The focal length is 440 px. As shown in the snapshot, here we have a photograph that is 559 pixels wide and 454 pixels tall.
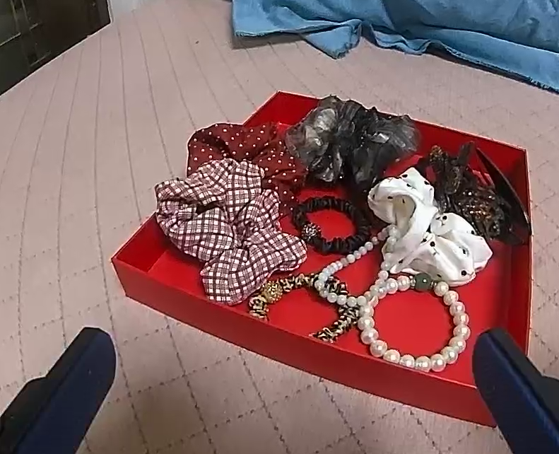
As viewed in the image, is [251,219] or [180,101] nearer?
[251,219]

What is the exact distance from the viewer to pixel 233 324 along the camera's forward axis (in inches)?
9.01

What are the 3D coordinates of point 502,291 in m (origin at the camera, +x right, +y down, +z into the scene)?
(0.146, 0.044, 0.258)

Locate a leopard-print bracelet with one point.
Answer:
(300, 296)

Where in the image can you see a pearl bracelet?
(413, 324)

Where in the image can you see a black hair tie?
(332,222)

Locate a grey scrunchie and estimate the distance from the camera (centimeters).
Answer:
(350, 141), 31.5 centimeters

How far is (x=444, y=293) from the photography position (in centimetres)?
25.4

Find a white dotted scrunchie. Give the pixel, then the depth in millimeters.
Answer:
(431, 229), 275 millimeters

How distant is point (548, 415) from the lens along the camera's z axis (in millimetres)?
67

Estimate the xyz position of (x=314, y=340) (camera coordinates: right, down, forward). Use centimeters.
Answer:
(1.7, 5.5, 20.5)

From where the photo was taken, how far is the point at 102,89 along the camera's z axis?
0.515m

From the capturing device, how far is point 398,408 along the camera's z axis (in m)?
0.210

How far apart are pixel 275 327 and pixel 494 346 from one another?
0.133 metres

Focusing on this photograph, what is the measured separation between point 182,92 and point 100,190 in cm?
19.0

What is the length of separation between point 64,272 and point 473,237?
28.2 centimetres

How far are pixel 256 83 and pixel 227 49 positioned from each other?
12.4 centimetres

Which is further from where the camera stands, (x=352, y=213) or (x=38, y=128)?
(x=38, y=128)

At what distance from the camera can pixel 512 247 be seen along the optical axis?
0.282 meters

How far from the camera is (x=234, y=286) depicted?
0.816ft

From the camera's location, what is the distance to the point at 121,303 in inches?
10.41

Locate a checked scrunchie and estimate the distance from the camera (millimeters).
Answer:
(222,229), 257 millimeters

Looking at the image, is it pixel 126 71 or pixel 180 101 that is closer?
pixel 180 101
